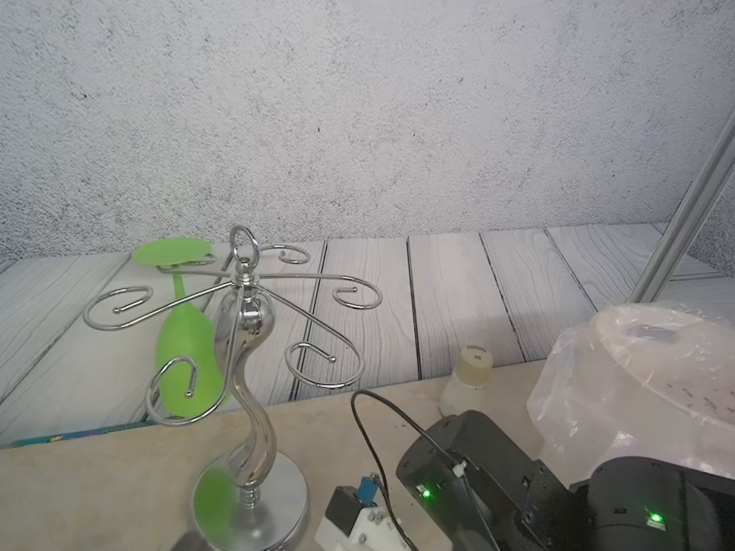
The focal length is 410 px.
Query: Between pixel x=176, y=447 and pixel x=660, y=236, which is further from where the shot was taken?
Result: pixel x=660, y=236
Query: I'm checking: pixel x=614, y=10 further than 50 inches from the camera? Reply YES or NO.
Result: NO
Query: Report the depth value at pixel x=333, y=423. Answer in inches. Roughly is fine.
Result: about 23 inches
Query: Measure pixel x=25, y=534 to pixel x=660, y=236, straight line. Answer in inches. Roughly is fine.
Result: about 40 inches
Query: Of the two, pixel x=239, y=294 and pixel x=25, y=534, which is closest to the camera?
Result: pixel x=239, y=294
